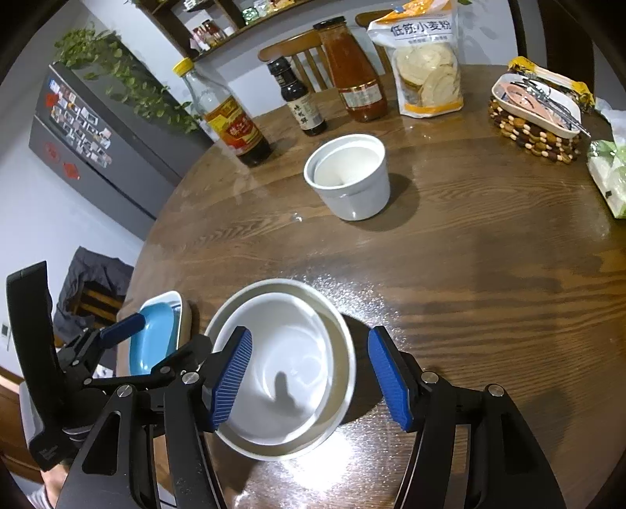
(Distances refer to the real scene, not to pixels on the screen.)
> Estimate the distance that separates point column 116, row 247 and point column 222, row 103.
Approx. 184.6 centimetres
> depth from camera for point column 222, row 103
Approx. 30.2 centimetres
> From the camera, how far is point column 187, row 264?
Approx. 37.1 centimetres
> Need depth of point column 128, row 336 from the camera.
Approx. 18.2 centimetres
